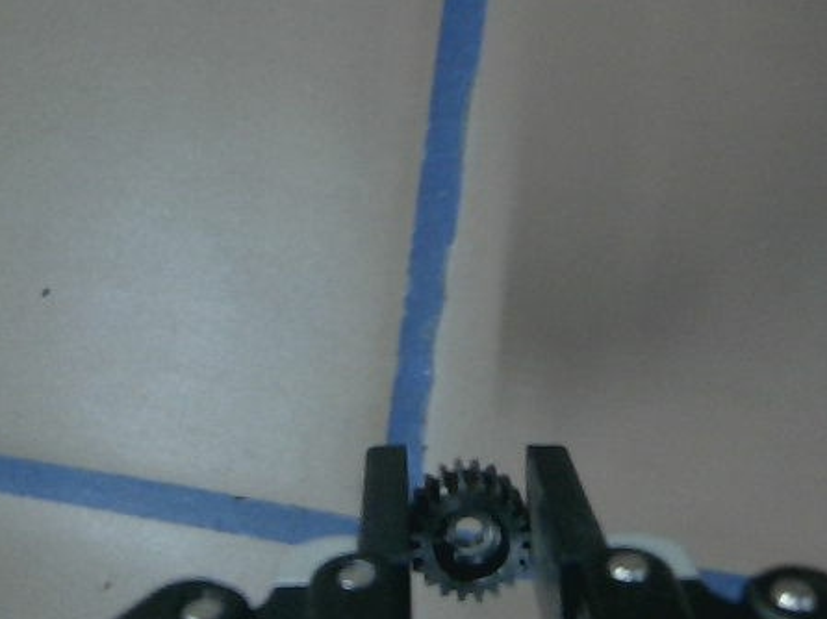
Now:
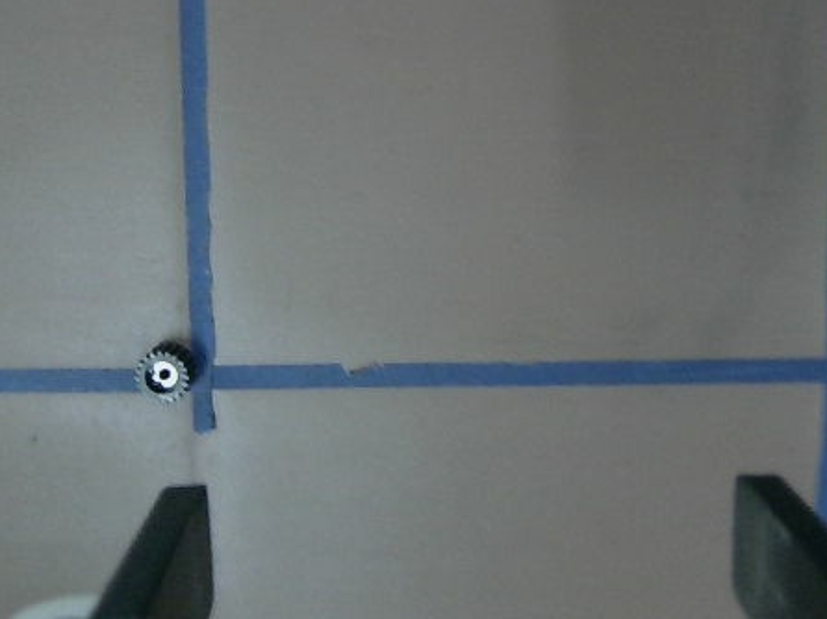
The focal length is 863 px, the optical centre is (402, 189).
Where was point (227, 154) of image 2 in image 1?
[493, 185]
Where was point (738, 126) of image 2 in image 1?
out of view
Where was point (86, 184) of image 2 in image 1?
[254, 199]
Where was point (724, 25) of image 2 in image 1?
out of view
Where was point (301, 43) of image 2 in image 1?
[652, 20]
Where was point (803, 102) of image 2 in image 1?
out of view
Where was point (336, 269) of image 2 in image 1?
[640, 400]
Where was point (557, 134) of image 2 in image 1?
out of view
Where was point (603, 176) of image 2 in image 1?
out of view
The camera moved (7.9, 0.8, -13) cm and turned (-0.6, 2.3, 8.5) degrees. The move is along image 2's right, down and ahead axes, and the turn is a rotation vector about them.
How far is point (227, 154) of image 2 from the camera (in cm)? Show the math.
In image 1: (493, 185)
Lens distortion: small
Without the rotation = (493, 185) rotated by (0.6, -2.3, -8.5) degrees = (456, 165)
Shift in x = 456 - 227 = 229 px
Pixels from centre = 456 - 402 = 54 px
Depth = (focal length * move right - pixels from centre * move ahead) / shift = (863 * 7.9 - 54 * (-13)) / 229 = (6817.7 - (-702)) / 229 = 7519.7 / 229 = 32.8 cm
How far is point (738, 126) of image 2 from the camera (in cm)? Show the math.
In image 1: out of view, so can't triangulate
Estimated depth: about 32.2 cm
